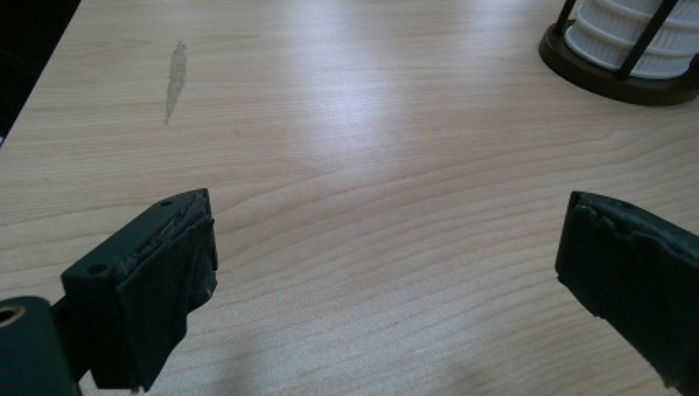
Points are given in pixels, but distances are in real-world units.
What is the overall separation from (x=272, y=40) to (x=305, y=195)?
0.152 meters

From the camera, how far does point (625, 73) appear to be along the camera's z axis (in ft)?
0.729

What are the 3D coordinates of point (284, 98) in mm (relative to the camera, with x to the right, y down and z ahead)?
(-37, -57, 205)

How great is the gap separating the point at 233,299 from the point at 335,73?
0.159 metres

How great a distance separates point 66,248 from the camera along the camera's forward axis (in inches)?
5.14

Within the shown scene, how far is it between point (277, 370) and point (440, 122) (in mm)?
151

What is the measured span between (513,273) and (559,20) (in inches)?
8.77

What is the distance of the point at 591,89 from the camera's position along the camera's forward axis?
9.20 inches

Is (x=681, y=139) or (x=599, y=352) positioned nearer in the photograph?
(x=599, y=352)

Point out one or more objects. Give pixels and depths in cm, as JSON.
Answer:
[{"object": "holder", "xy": [619, 83], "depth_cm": 22.4}]

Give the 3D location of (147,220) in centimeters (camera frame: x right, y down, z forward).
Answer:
(-4.2, 0.5, 7.4)

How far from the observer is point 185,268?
0.248 feet

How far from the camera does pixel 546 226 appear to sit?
0.154 m

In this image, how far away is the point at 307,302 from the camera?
0.403ft

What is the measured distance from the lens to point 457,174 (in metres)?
0.172

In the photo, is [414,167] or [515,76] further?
[515,76]

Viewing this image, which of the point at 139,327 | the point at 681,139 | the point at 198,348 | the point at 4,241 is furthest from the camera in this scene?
the point at 681,139

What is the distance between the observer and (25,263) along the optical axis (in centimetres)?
12.5
